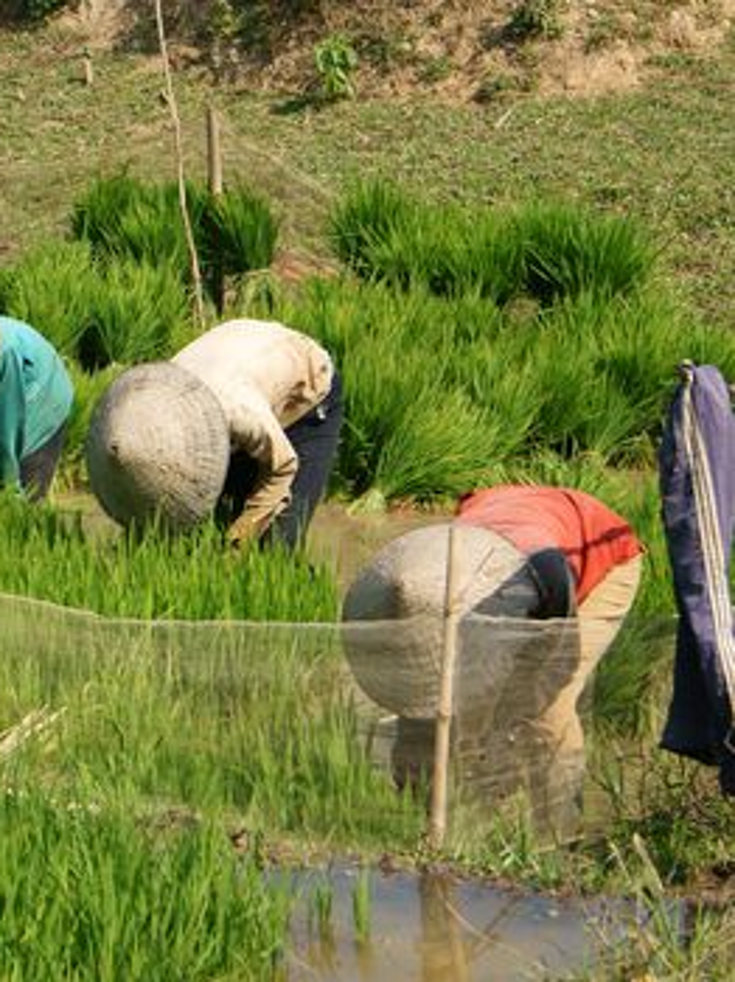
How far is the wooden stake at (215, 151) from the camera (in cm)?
1865.6
